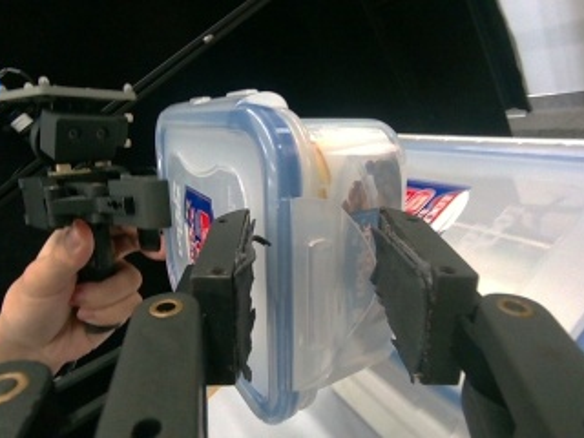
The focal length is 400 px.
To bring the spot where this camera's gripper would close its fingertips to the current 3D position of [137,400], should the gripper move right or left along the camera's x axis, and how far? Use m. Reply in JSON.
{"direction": "left", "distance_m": 0.025}

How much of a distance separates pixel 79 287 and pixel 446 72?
3.980ft

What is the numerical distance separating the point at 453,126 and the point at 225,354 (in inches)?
53.25

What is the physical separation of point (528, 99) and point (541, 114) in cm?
8.2

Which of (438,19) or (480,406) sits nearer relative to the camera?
(480,406)

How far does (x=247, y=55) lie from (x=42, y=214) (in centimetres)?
108.1

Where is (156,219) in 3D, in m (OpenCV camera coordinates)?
(-0.064, 0.000, 0.186)

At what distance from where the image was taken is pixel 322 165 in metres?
0.11

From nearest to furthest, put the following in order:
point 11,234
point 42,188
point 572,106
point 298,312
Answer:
1. point 298,312
2. point 42,188
3. point 11,234
4. point 572,106

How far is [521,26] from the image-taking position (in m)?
1.56

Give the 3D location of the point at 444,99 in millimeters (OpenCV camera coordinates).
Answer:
(474, -373, 1248)

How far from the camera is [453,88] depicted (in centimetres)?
120.2

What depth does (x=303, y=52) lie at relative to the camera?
1.25 metres

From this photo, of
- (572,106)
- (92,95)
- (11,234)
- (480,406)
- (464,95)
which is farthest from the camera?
(572,106)

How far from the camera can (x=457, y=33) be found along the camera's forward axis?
1.10m

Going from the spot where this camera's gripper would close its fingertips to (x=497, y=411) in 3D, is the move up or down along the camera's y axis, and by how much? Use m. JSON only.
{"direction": "down", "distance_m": 0.025}

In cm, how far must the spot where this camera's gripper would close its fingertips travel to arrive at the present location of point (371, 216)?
1.9

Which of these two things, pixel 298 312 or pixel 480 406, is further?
pixel 298 312

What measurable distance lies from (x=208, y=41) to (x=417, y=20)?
0.61 meters

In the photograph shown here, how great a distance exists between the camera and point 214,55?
113.6 cm

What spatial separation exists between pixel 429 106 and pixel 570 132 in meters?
0.67

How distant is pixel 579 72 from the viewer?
1.52 meters

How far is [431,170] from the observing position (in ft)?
0.73

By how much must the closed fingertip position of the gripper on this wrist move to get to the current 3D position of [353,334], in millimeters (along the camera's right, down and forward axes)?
(15, 33, 22)

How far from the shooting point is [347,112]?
135.8cm

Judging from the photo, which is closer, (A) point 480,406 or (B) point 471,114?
(A) point 480,406

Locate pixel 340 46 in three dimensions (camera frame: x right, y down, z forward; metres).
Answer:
(0.150, -0.540, 1.244)
